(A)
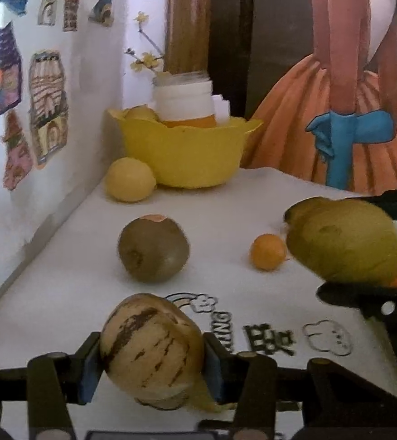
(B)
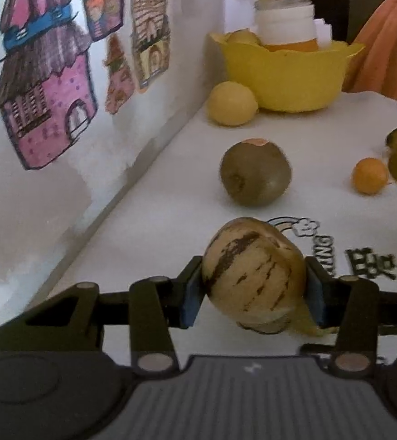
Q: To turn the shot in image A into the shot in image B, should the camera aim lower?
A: yes
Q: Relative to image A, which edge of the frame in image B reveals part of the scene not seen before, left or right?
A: left
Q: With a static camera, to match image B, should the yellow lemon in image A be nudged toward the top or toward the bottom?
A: toward the top
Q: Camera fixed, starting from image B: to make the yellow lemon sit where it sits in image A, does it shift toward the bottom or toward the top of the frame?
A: toward the bottom
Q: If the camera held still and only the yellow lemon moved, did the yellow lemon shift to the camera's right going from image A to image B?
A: yes
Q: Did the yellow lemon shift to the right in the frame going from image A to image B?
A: yes
